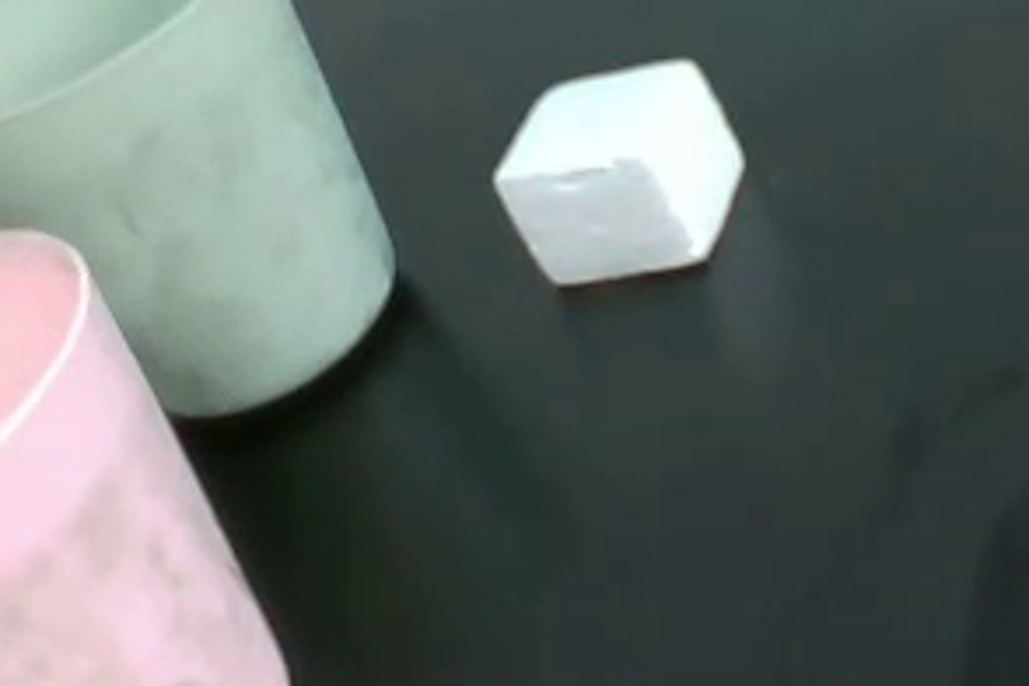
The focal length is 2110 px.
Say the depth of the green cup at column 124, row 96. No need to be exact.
38 cm
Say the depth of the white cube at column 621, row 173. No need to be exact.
38 cm
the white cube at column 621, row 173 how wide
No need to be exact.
5 cm
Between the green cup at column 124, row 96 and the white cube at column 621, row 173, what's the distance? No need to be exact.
9 cm
